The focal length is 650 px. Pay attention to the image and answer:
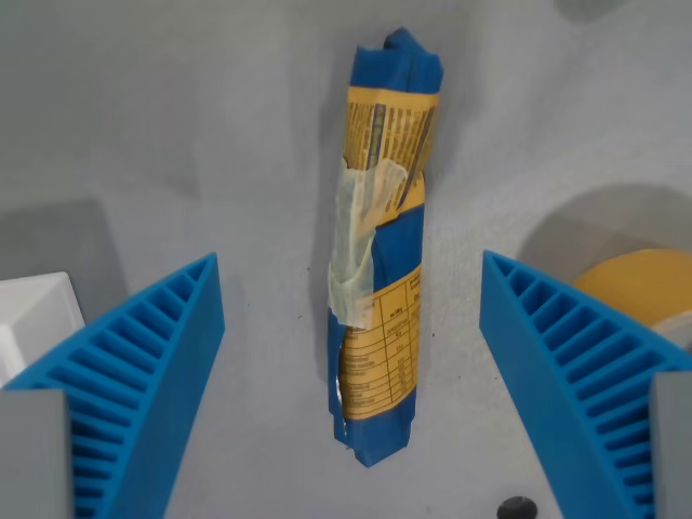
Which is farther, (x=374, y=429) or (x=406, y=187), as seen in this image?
(x=374, y=429)

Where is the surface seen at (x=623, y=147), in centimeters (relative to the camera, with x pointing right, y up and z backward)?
(9.9, 4.3, -23.8)

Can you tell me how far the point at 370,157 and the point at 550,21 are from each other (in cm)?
8.1

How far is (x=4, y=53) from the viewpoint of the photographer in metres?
0.23

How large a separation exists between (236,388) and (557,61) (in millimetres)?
177

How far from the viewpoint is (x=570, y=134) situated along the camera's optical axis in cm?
23.6

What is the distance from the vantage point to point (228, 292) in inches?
10.17

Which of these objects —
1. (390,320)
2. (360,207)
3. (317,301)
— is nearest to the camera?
(360,207)

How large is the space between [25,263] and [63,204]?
0.03m

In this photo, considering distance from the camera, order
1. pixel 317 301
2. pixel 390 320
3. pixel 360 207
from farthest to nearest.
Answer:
pixel 317 301 → pixel 390 320 → pixel 360 207

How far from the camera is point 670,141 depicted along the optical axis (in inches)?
9.36

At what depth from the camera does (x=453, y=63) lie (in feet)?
0.75

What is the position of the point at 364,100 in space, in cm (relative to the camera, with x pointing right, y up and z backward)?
(0.5, 5.2, -20.3)

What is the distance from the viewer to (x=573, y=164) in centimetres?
24.1

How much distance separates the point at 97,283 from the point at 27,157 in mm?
53

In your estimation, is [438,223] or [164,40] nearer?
[164,40]

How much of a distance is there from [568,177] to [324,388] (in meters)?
0.13

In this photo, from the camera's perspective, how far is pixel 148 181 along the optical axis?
0.24 meters

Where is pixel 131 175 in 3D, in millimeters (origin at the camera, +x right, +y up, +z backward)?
(-80, 33, -241)

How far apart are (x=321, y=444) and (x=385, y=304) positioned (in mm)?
91

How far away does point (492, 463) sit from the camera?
11.39 inches

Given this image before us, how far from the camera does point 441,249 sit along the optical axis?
0.827 ft

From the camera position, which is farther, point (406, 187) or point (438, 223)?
point (438, 223)
